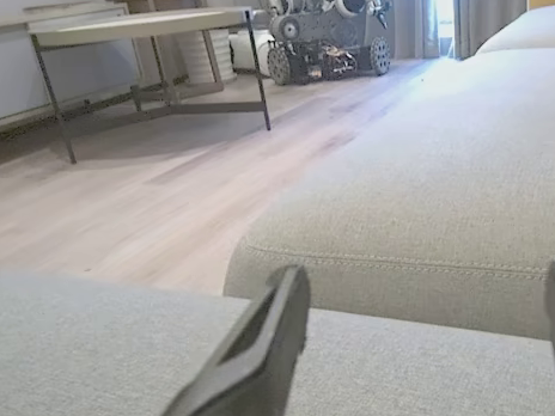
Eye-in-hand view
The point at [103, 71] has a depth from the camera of 9.4 feet.
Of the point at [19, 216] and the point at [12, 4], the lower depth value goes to the point at [19, 216].
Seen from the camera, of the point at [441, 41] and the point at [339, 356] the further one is the point at [441, 41].
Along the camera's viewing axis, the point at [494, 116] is 2.6 feet out.
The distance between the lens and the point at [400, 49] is 12.6 feet.
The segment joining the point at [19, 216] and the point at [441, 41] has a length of 9.0 feet.
